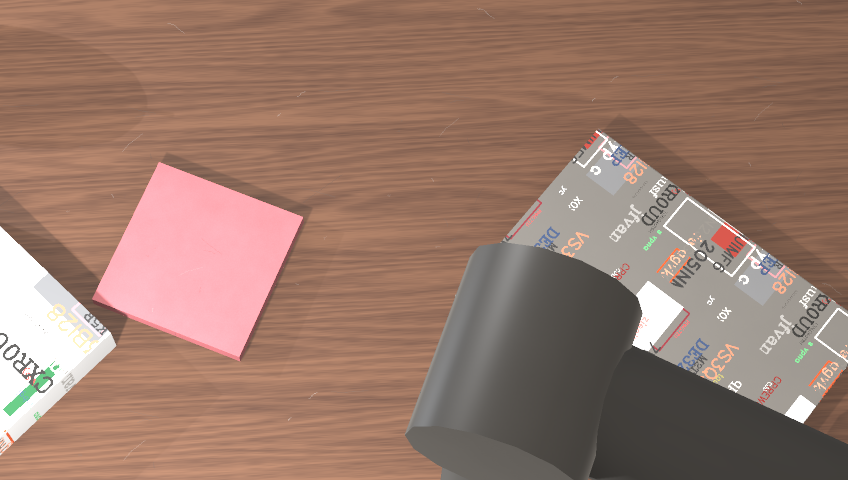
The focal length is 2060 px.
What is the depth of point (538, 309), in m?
0.682
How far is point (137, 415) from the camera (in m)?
1.370
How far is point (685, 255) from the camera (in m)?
1.397
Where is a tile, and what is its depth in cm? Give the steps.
Pixel: (198, 261)
Edge pixels: (125, 231), (272, 290)
Apparent size = √((272 - 125)² + (290 - 231)²) = 158 px
Actual size ≈ 10.9 cm
Depth = focal length × actual size / apparent size = 2060 × 10.9 / 158 = 142.1 cm
